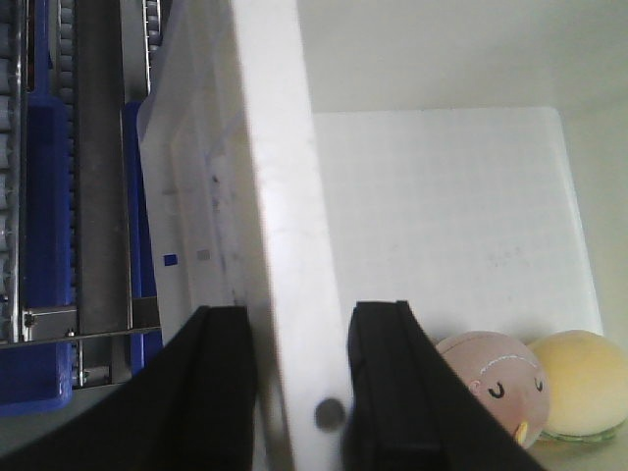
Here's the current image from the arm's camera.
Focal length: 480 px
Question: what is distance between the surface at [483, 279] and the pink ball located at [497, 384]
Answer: 4.8 in.

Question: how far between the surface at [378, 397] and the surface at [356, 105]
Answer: 11.7 in.

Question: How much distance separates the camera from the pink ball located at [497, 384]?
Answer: 11.0 in.

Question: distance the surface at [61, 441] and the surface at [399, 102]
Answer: 13.1 in.

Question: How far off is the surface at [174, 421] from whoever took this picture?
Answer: 3.0 in.

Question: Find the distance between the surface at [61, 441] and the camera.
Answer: 2.6 in.

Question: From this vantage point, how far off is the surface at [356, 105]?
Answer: 13.9 in.

